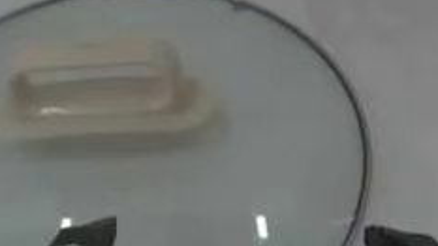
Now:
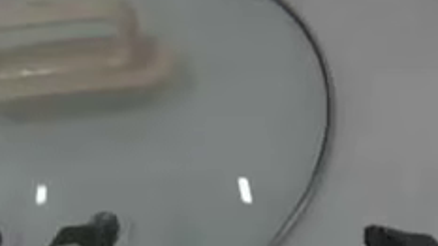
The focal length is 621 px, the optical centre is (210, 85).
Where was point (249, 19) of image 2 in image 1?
[285, 64]
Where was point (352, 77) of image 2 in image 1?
[388, 130]
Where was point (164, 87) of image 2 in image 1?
[200, 130]
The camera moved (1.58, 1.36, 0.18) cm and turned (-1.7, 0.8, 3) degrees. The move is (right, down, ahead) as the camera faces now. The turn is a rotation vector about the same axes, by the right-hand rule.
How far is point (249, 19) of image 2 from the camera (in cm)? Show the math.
Match in image 1: (285, 64)
Lens distortion: small
With the camera's turn undone = (285, 64) rotated by (1.7, -0.8, -3) degrees = (275, 42)
Disparity in x = 275 - 249 = 26 px
Pixels from centre = 275 - 210 = 65 px
Depth = (focal length × move right - pixels from centre × move ahead) / disparity = (621 × 1.58 - 65 × 0.18) / 26 = (981.18 - 11.7) / 26 = 969.48 / 26 = 37.3 cm
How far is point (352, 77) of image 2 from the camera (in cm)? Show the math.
Match in image 1: (388, 130)
Lens distortion: small
With the camera's turn undone = (388, 130) rotated by (1.7, -0.8, -3) degrees = (380, 102)
Disparity in x = 380 - 352 = 28 px
Pixels from centre = 380 - 210 = 170 px
Depth = (focal length × move right - pixels from centre × move ahead) / disparity = (621 × 1.58 - 170 × 0.18) / 28 = (981.18 - 30.6) / 28 = 950.58 / 28 = 33.9 cm
